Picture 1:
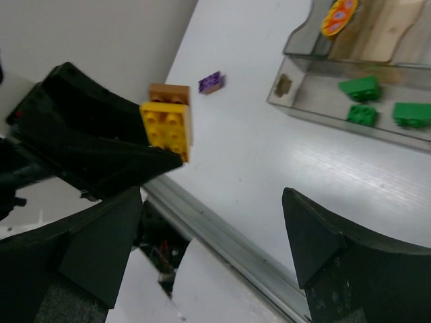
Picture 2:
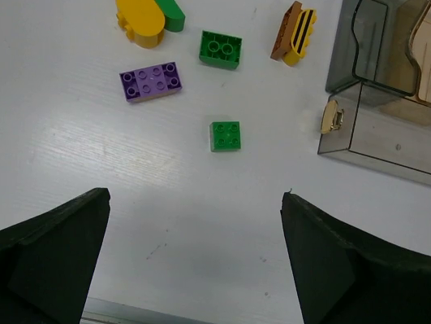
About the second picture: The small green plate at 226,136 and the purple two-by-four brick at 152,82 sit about 101 mm from each other.
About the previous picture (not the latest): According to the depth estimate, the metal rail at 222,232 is 506 mm from the camera.
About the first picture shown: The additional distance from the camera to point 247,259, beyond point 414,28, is 149 mm.
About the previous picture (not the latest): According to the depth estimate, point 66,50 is 632 mm from the camera.
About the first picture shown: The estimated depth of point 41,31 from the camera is 593 mm.
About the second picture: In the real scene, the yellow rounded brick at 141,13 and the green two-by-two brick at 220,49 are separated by 94 mm, point to point.
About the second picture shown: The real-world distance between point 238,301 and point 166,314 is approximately 84 mm.
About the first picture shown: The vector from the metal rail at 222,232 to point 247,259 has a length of 72 mm.
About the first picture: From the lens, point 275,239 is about 427 mm away.
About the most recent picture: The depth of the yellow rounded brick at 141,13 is 340 mm.
